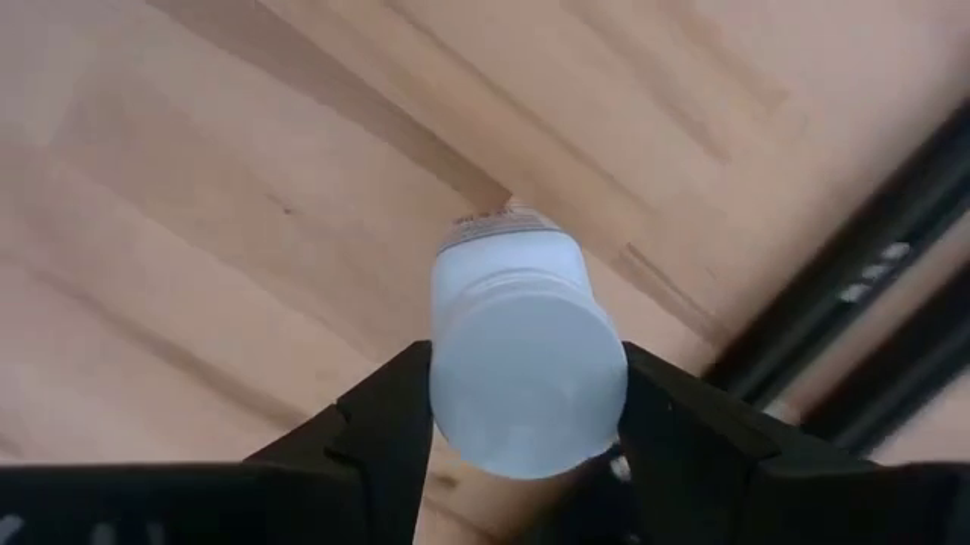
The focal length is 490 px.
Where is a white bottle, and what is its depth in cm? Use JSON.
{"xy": [526, 361], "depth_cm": 9.1}
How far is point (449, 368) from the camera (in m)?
0.091
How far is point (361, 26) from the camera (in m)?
0.176
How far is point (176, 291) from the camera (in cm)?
20.2
